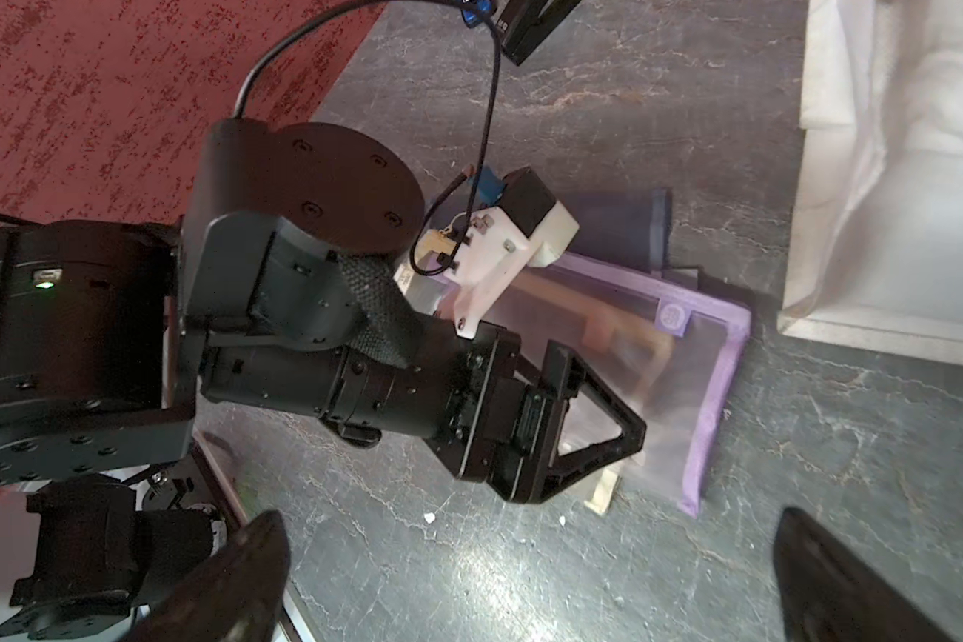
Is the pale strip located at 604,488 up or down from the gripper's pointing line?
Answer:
down
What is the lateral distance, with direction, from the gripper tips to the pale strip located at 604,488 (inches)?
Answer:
right by 2 in
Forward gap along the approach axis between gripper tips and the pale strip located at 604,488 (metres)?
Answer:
0.16 m
